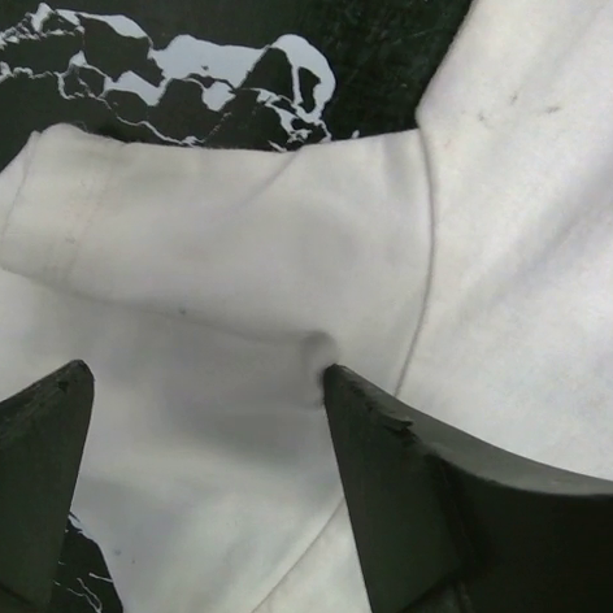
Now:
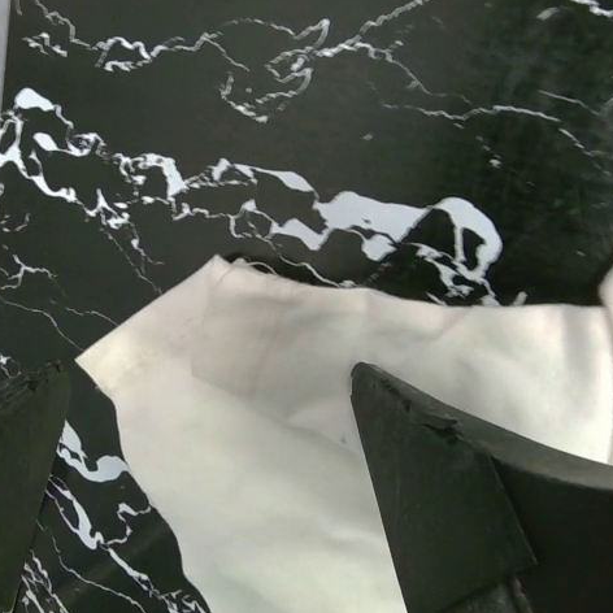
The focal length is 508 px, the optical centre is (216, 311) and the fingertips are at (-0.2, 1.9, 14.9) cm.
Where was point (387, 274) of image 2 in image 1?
[229, 125]
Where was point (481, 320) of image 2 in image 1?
[310, 159]
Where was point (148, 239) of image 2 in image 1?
out of view
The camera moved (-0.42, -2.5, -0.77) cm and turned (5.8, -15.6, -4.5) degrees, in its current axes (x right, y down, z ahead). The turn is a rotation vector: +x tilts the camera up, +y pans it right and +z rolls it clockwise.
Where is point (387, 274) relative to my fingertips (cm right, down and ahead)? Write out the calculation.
In image 1: (229, 125)
Lens distortion: small
With the camera's turn undone = (229, 125) rotated by (-5.8, 15.6, 4.5) degrees = (382, 181)
Disparity in y = 181 - 274 = -93 px
Pixels from centre = 181 - 311 = -130 px
Depth = (focal length * move down - pixels from centre * move ahead) / disparity = (508 * (-2.5) - (-130) * (-0.77)) / (-93) = (-1270 - 100.1) / (-93) = -1370.1 / (-93) = 14.7 cm
Right of the camera = (x - centre x) * depth / focal length = (387 - 216) * 14.7 / 508 = 4.9 cm
Down from the camera = (y - centre y) * depth / focal length = (274 - 311) * 14.7 / 508 = -1.1 cm
From the fingertips = (right, down, depth) - fingertips = (4.9, -1.1, 14.7) - (-0.2, 1.9, 14.9) = (5.1, -3.0, -0.2) cm
Would the fingertips close on that exact spot? no
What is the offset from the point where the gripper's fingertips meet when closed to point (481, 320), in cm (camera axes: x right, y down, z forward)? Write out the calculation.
In image 1: (310, 159)
Lens distortion: small
With the camera's turn undone = (310, 159) rotated by (-5.8, 15.6, 4.5) degrees = (471, 216)
Disparity in y = 216 - 320 = -104 px
Pixels from centre = 216 - 311 = -95 px
Depth = (focal length * move down - pixels from centre * move ahead) / disparity = (508 * (-2.5) - (-95) * (-0.77)) / (-104) = (-1270 - 73.15) / (-104) = -1343.15 / (-104) = 12.9 cm
Right of the camera = (x - centre x) * depth / focal length = (481 - 216) * 12.9 / 508 = 6.7 cm
Down from the camera = (y - centre y) * depth / focal length = (320 - 311) * 12.9 / 508 = 0.2 cm
From the fingertips = (right, down, depth) - fingertips = (6.7, 0.2, 12.9) - (-0.2, 1.9, 14.9) = (6.9, -1.7, -2.0) cm
Would the fingertips close on that exact spot? no
